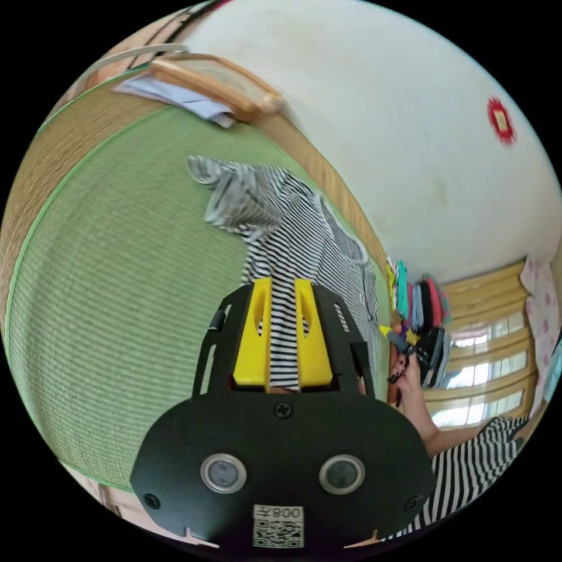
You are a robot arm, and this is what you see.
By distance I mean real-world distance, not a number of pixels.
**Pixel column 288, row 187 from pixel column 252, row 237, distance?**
7.6 inches.

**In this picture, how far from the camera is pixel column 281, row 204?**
12.8 inches.

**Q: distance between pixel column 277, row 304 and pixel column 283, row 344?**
2.5 inches.

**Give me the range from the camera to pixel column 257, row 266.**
10.1 inches.

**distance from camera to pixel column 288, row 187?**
13.7 inches.

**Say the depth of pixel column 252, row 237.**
10.1 inches.

